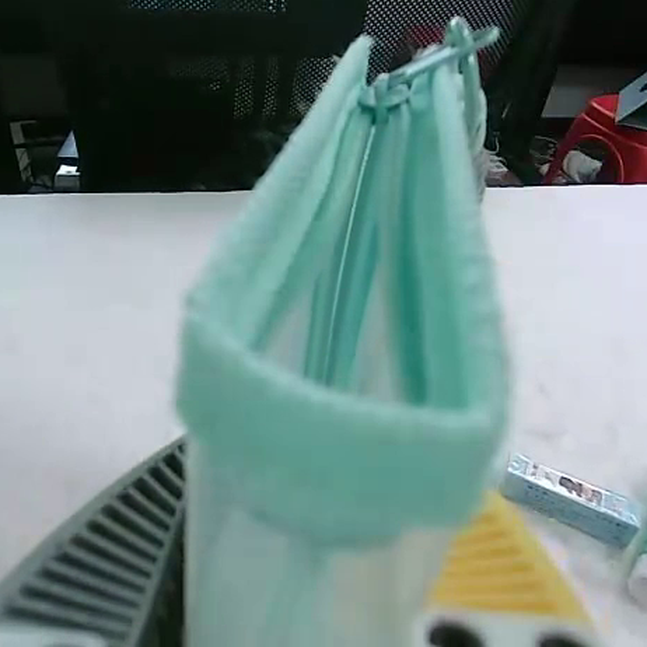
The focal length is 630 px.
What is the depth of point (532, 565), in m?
0.131
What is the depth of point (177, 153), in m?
0.638
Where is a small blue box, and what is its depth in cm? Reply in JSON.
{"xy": [570, 492], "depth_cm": 27.8}
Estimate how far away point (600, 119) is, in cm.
152.6
